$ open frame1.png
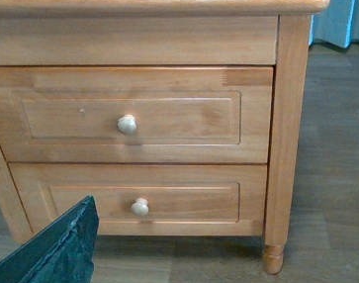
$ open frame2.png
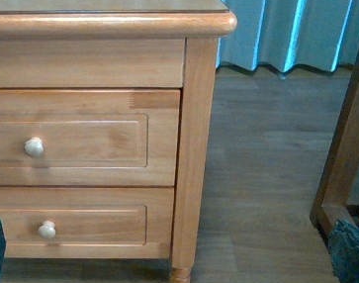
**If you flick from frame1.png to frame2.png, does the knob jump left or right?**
Left.

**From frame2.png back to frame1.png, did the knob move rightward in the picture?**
Yes.

